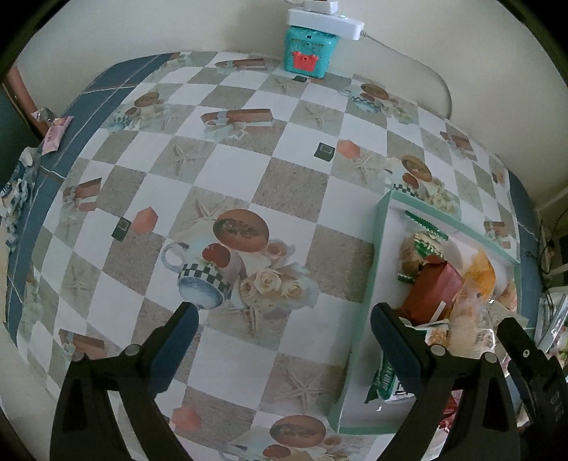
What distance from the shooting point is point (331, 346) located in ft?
0.569

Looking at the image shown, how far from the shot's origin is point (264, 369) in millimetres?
163

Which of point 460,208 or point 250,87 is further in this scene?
point 250,87

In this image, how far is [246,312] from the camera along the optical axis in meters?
0.177

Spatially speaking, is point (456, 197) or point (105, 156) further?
point (456, 197)

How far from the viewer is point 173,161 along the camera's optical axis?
21.5 cm

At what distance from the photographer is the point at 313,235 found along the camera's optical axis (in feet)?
0.663

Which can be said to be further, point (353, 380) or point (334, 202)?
point (334, 202)

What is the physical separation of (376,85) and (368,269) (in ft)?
1.125

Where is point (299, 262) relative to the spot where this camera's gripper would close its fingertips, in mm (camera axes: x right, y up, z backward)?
(15, 18, -64)

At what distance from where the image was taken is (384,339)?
0.287ft

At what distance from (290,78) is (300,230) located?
0.268 meters

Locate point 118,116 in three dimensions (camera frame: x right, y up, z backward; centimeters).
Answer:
(-27.4, 21.3, -23.7)

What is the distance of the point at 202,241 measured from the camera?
7.55 inches

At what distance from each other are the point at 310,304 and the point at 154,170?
0.730 ft

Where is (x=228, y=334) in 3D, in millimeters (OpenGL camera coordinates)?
(-46, -77, -170)

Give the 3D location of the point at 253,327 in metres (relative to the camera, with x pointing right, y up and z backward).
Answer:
(-0.025, -0.071, -0.174)

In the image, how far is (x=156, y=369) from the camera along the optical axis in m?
0.060

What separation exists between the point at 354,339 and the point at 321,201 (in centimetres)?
13.5

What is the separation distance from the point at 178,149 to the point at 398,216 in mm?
263

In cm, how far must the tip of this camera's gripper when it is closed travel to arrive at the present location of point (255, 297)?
5.7

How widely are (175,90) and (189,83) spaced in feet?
0.086

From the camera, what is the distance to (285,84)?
273 mm

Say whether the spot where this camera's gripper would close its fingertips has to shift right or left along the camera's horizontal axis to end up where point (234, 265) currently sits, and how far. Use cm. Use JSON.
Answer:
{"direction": "left", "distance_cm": 4.2}

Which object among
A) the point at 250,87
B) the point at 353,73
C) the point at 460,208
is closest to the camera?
the point at 460,208

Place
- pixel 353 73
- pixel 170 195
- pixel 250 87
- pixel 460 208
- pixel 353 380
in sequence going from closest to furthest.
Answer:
pixel 353 380 < pixel 170 195 < pixel 460 208 < pixel 250 87 < pixel 353 73

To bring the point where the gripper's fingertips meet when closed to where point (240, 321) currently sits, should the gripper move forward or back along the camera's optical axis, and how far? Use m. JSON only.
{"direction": "forward", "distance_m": 0.044}
